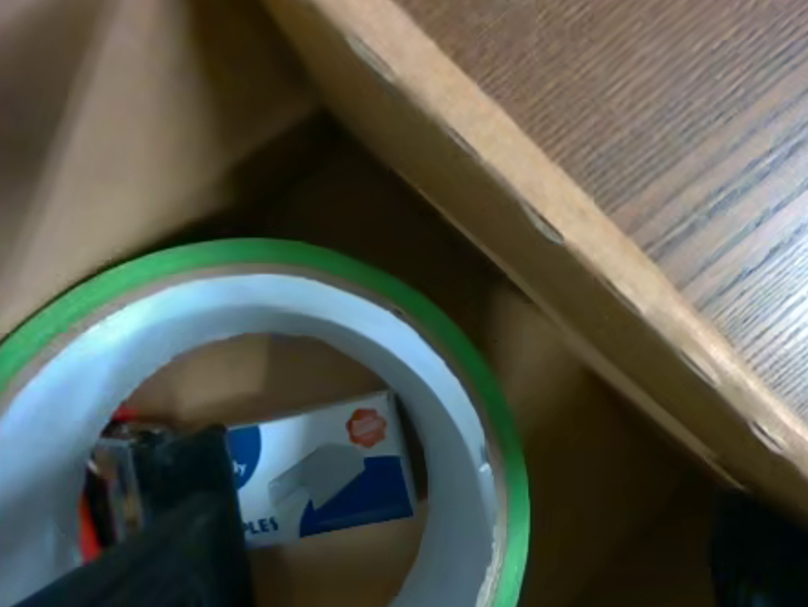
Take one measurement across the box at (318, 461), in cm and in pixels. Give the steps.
Real size: about 2.6 cm
Opposite edges: (308, 412), (333, 530)
Size in pixels = sqrt((333 - 308)^2 + (530 - 412)^2) = 121 px
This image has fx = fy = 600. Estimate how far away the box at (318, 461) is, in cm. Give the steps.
Distance = focal length * real size / size in pixels = 600 * 2.6 / 121 = 12.9 cm
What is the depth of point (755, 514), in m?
0.083
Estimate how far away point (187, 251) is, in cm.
9.5
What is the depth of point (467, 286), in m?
0.153
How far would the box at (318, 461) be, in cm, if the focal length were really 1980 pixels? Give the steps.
Distance = focal length * real size / size in pixels = 1980 * 2.6 / 121 = 42.5 cm
